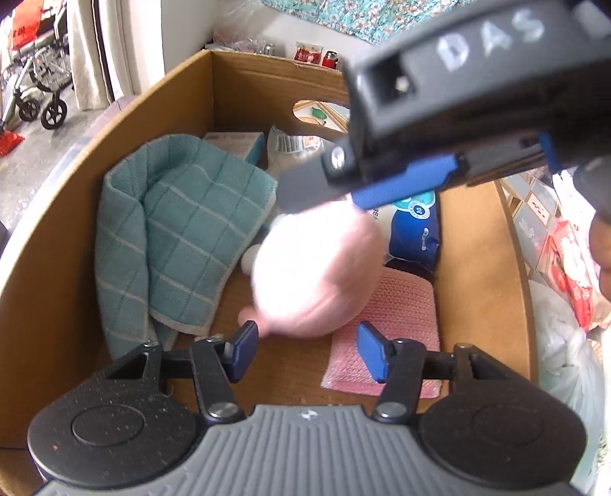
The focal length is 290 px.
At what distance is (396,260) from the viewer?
237 mm

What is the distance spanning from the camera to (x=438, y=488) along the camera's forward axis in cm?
3.5

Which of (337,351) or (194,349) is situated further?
(337,351)

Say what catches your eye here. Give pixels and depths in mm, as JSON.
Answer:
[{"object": "pink knitted cloth", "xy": [393, 317], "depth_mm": 202}, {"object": "cardboard box", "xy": [76, 214], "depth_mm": 133}, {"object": "pale pink plush toy", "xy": [319, 273], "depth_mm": 152}, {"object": "teal checked towel", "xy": [172, 229], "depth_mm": 188}]

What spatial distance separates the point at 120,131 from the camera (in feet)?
0.506

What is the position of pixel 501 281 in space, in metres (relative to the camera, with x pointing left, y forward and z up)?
(-0.130, 0.160, -0.014)

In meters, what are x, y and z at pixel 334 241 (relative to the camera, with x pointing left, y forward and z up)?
(-0.013, 0.151, 0.010)

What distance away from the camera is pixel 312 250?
15.4 centimetres

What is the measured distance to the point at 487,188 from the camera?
19.6 centimetres

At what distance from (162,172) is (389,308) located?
20.5 cm

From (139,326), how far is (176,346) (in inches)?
1.45

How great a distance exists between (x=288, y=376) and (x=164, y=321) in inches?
3.76

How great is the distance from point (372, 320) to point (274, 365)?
76 millimetres

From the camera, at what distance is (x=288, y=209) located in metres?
0.119

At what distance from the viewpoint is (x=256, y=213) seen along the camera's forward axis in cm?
23.1

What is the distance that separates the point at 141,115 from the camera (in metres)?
0.171

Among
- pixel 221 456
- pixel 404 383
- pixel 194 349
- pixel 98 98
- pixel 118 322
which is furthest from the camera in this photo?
pixel 98 98

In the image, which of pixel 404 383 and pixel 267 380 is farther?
pixel 267 380
